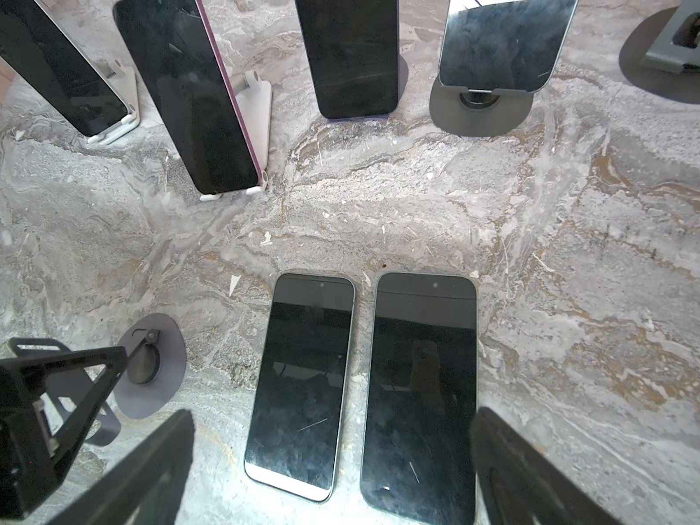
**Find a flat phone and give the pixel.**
(x=302, y=386)

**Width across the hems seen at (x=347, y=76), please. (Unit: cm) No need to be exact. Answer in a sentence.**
I don't see the hems anywhere in the frame.

